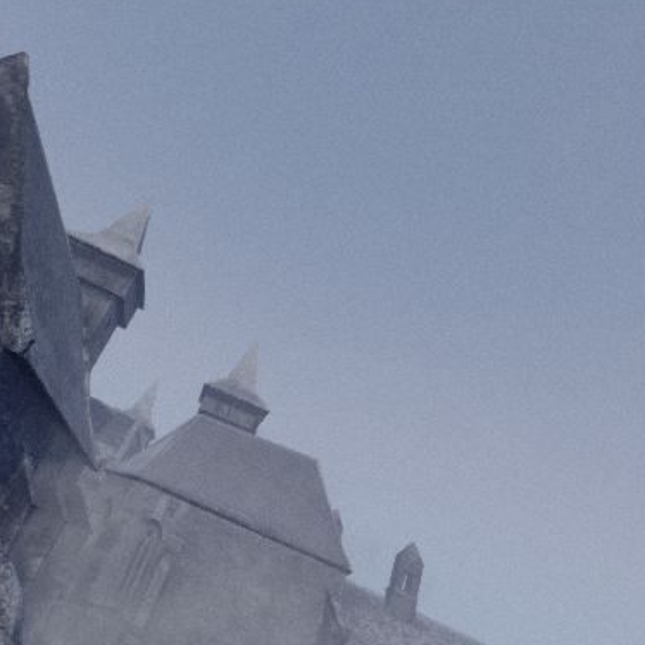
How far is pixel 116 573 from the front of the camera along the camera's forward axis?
23.2 m

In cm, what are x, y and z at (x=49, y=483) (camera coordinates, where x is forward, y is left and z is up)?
(1618, 850, -496)

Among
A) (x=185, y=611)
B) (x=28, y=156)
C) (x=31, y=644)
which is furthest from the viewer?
(x=185, y=611)

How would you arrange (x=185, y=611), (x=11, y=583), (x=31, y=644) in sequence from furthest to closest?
(x=185, y=611) → (x=31, y=644) → (x=11, y=583)

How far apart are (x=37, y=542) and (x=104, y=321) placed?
1057 cm

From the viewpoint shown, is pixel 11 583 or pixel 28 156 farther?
pixel 28 156

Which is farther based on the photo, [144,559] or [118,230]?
[118,230]

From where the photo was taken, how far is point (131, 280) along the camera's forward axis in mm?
23789

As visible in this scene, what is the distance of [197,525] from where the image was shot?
24413 mm

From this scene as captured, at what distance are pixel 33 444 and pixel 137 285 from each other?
12585 mm

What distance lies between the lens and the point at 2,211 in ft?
34.2

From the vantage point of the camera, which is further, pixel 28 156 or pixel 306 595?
pixel 306 595

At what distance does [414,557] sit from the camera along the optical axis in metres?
42.4

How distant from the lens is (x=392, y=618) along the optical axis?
4010cm

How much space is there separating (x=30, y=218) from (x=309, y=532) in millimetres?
18714

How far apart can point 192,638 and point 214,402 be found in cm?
1450

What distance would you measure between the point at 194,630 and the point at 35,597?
6713 mm

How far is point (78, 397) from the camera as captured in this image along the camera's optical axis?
64.6ft

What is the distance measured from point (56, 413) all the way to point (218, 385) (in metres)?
22.1

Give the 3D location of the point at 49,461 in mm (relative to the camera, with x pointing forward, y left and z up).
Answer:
(15735, 8289, -4160)

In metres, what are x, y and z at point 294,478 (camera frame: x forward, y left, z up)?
(27.99, 1.69, -7.61)

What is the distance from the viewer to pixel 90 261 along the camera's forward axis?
2355 centimetres

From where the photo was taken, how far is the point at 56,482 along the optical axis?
16260 mm
